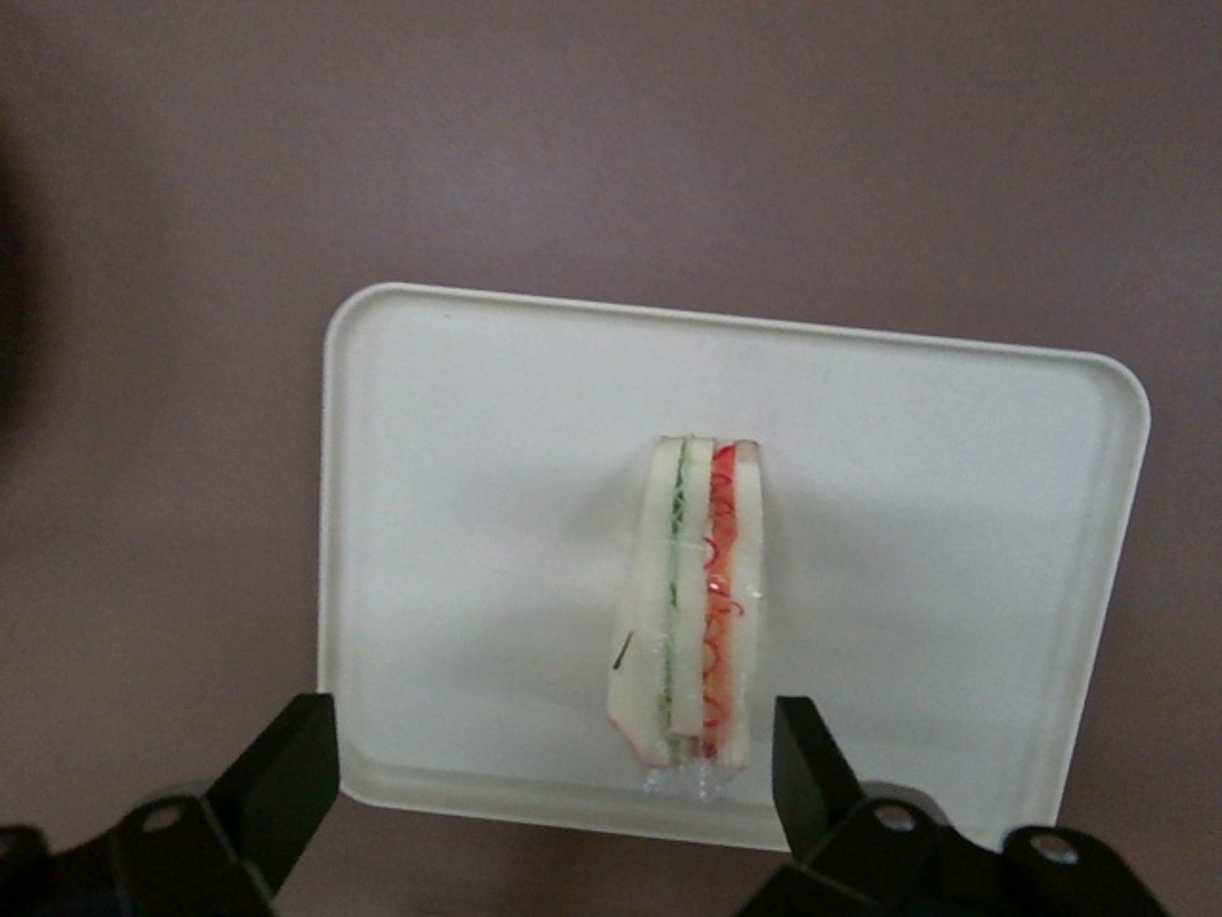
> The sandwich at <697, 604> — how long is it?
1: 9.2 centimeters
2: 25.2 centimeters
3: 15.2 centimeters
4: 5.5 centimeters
3: 15.2 centimeters
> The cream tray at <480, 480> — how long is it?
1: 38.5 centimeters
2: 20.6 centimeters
1: 38.5 centimeters
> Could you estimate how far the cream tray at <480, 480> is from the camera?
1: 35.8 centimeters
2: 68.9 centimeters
1: 35.8 centimeters
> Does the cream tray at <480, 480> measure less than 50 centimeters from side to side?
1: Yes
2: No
1: Yes
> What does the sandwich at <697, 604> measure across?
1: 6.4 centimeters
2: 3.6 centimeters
1: 6.4 centimeters
